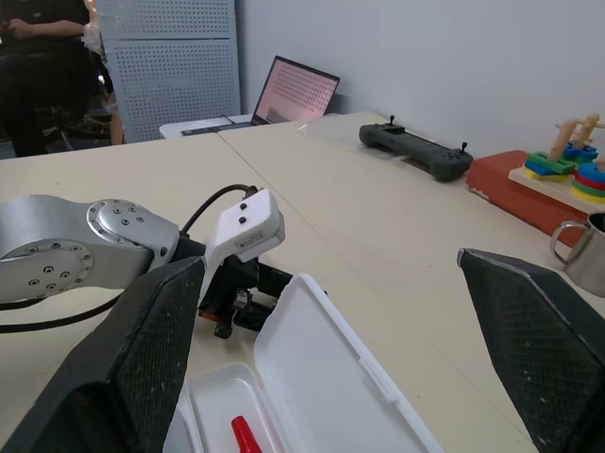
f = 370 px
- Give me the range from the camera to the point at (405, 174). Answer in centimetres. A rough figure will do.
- 65 centimeters.
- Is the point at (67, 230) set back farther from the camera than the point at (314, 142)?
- No.
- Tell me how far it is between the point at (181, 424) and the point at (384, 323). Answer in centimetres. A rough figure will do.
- 19 centimeters.
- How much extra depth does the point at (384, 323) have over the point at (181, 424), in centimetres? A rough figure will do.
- 10 centimeters.
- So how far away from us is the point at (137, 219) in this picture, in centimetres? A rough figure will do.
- 27 centimeters.
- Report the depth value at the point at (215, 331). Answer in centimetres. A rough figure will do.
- 30 centimeters.
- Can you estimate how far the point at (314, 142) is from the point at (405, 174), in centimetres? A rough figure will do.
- 20 centimeters.
